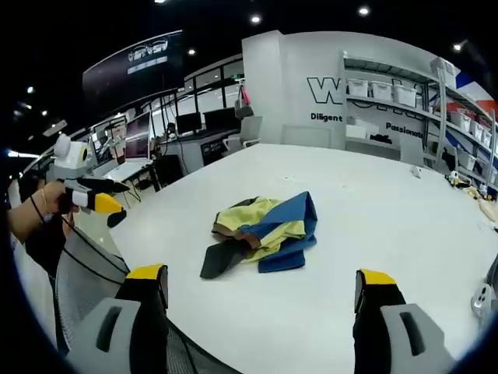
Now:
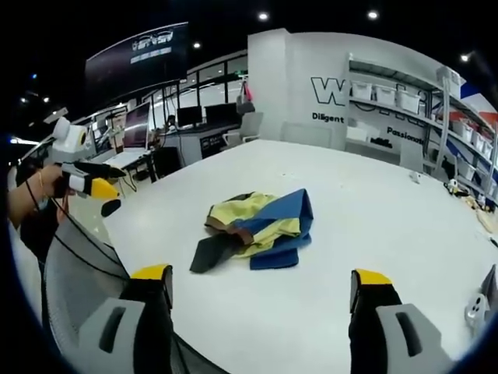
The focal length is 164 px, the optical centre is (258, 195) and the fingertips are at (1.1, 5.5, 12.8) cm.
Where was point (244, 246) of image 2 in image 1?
[252, 250]
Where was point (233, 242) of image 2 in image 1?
[241, 247]
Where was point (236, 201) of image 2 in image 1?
[242, 207]
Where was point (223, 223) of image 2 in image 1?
[230, 229]
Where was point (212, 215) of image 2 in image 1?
[218, 222]
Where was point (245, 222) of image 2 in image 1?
[251, 227]
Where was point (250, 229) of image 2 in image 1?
[257, 234]
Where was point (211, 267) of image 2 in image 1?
[220, 273]
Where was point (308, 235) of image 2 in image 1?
[313, 237]
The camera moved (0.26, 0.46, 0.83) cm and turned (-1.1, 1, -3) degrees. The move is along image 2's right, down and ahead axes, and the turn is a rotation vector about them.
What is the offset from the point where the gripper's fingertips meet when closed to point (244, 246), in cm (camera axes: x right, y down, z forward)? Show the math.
Same point in image 1: (252, 250)
Lens distortion: small
Corrected for the turn = (252, 250) rotated by (1.1, -1, 3) degrees = (246, 246)
Disparity in x = 246 - 244 = 2 px, too small to triangulate
Depth: about 29.7 cm
Right of the camera: about -2.6 cm
Down from the camera: about 9.6 cm
Offset = (right, down, depth) - fingertips = (-2.6, 9.6, 29.7) - (1.1, 5.5, 12.8) = (-3.7, 4.1, 16.9) cm
Between the fingers? no
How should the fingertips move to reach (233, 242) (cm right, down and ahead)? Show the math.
Same point in image 1: (241, 247)
Lens distortion: small
Corrected for the turn = (241, 247) rotated by (1.1, -1, 3) degrees = (236, 243)
Disparity in x = 236 - 233 = 3 px, too small to triangulate
Depth: about 29.0 cm
Right of the camera: about -4.5 cm
Down from the camera: about 8.7 cm
Offset = (right, down, depth) - fingertips = (-4.5, 8.7, 29.0) - (1.1, 5.5, 12.8) = (-5.6, 3.2, 16.2) cm
Between the fingers? no
